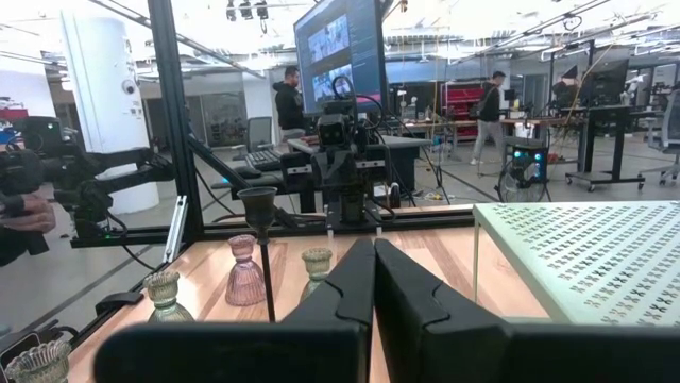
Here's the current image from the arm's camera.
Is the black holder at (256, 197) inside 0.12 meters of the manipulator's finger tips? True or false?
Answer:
false
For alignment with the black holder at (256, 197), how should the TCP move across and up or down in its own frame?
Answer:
0.077 meters left, 0.041 meters down
